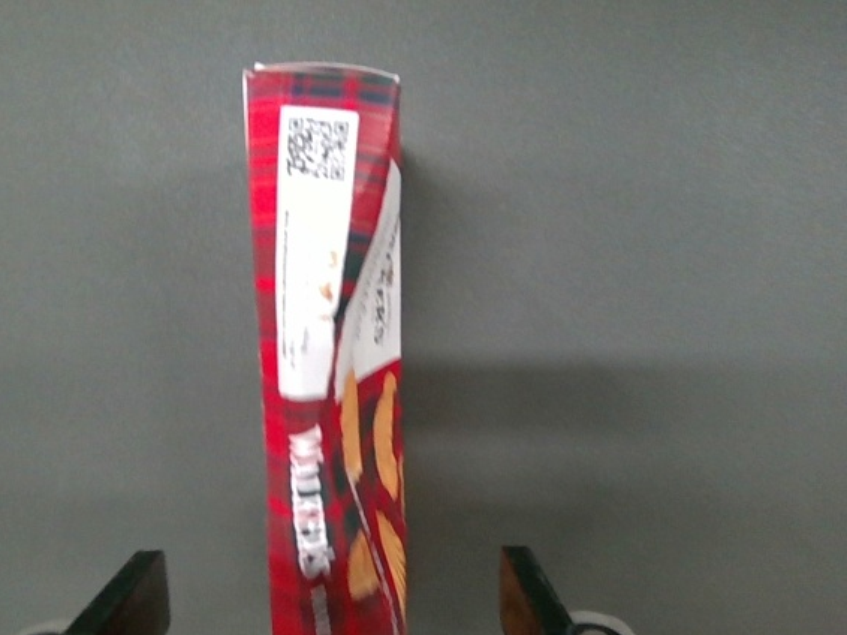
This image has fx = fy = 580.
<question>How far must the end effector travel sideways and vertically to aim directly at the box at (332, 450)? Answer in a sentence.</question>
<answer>Aiming the tool tip at the box at (332, 450) without moving forward requires 0.1 centimeters right and 2.9 centimeters up.</answer>
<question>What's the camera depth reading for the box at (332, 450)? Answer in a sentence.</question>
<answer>The estimated depth of the box at (332, 450) from the camera is 16.3 centimeters.</answer>
